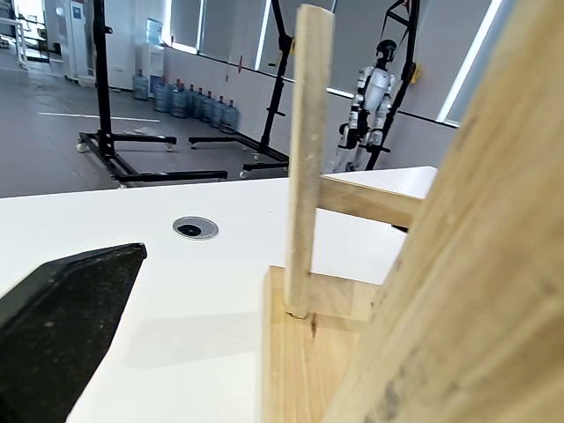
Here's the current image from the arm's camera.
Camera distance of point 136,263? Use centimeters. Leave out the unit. 8.5
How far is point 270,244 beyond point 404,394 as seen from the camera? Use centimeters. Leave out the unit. 30.1
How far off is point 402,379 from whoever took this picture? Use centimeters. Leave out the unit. 6.7
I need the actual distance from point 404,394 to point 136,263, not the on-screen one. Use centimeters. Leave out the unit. 8.4
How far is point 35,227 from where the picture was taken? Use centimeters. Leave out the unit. 27.9
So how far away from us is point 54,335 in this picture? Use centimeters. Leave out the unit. 5.4
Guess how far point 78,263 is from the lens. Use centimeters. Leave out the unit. 6.6
